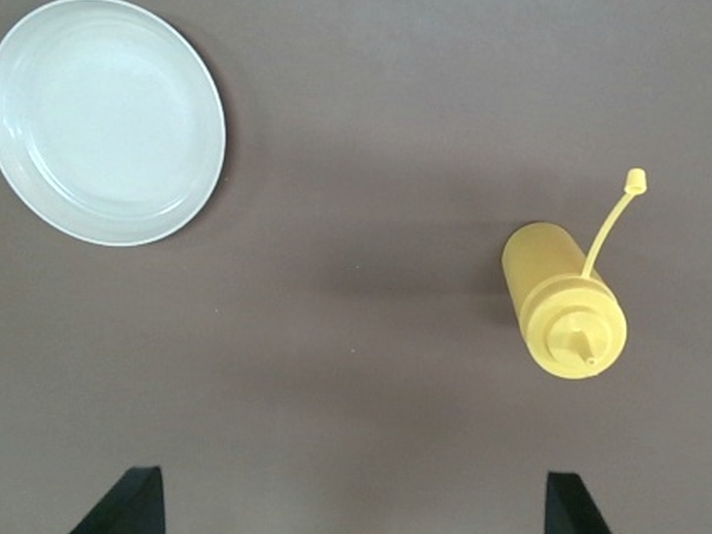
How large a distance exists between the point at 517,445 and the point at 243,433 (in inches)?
10.31

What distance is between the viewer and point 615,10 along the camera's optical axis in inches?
18.93

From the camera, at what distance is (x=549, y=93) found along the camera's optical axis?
0.506 m

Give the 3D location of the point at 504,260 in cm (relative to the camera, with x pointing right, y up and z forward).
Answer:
(12.3, 0.6, 53.4)

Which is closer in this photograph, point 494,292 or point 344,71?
point 344,71

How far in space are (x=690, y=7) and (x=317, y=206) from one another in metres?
0.334

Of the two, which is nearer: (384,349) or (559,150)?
(559,150)

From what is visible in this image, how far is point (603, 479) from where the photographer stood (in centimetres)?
60.7

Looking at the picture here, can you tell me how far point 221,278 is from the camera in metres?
0.592

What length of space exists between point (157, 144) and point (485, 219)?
0.283 meters

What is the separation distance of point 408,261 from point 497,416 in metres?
0.171

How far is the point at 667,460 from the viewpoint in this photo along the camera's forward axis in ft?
1.944

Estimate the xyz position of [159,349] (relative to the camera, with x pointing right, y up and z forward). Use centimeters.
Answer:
(-18.2, -7.6, 62.2)

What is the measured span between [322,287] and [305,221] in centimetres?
6.1

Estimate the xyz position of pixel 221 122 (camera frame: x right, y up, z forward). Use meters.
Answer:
(-0.108, 0.117, 0.531)

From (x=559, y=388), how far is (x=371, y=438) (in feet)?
0.599

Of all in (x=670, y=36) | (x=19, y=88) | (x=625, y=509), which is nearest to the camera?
(x=670, y=36)

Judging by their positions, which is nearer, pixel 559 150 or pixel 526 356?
pixel 559 150

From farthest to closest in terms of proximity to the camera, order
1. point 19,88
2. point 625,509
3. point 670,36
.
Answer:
point 625,509
point 19,88
point 670,36

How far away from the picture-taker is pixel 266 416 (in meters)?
0.630

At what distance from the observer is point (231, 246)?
1.906 feet

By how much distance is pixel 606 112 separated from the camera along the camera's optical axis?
0.505 meters

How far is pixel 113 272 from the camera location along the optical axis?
0.603 m
